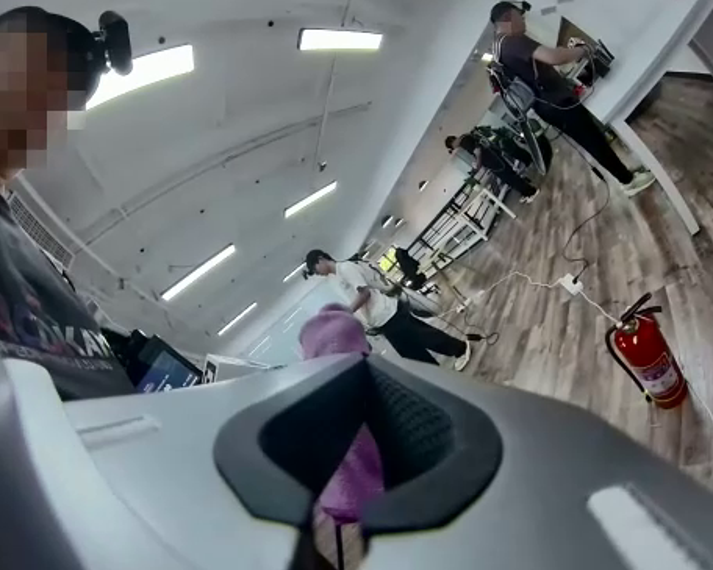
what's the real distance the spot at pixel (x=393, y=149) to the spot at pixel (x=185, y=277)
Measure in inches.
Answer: 159.6
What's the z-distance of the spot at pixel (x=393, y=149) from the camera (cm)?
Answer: 400.4
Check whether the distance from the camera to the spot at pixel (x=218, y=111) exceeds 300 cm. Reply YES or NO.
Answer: NO
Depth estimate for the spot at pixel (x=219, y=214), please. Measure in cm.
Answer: 338.3
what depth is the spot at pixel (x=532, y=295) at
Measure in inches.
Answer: 62.3
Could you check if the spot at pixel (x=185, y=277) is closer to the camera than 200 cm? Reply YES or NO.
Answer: NO
